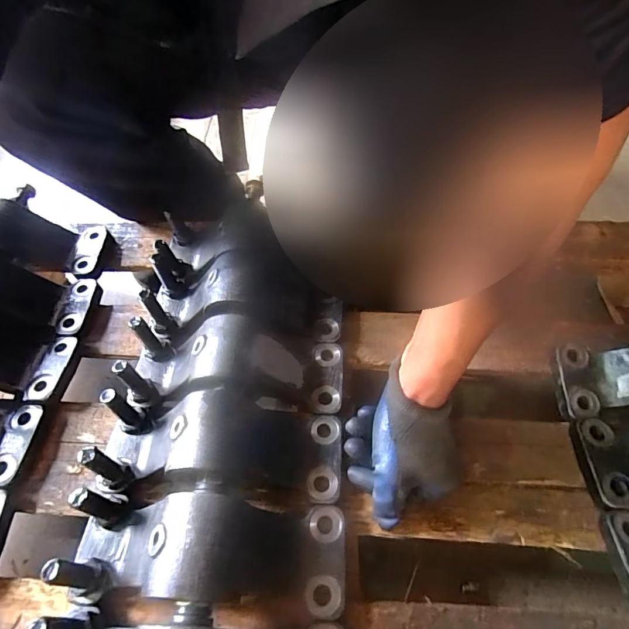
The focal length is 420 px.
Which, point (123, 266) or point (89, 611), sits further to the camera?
point (123, 266)

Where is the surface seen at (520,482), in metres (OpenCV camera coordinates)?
(0.195, 0.159, 0.393)

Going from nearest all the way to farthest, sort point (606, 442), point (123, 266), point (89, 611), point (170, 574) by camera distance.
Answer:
1. point (170, 574)
2. point (89, 611)
3. point (606, 442)
4. point (123, 266)

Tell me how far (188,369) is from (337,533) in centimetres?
20.1

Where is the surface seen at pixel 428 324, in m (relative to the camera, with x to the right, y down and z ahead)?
(0.093, 0.008, 0.339)

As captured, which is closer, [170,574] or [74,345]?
[170,574]

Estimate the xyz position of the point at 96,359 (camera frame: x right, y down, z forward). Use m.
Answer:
(-0.251, 0.052, 0.479)

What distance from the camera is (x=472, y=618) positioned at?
1.085ft

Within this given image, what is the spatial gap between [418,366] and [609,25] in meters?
0.24

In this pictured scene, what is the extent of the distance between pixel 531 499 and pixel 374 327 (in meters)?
0.23

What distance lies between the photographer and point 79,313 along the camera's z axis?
1.633 feet

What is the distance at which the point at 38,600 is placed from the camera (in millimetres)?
352

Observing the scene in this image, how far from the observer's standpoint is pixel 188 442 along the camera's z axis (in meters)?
0.35

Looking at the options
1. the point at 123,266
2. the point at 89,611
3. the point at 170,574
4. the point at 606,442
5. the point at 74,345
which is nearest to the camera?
the point at 170,574

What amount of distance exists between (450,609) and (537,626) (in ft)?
0.23

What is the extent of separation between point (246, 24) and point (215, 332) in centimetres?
25.0

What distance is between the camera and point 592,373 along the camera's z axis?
1.438 feet

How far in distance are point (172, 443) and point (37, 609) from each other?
18.1 centimetres

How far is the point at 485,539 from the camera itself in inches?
14.62

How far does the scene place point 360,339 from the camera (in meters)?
0.49

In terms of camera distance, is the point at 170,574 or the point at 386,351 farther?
the point at 386,351

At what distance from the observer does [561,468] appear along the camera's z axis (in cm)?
40.1

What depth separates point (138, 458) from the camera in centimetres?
39.2
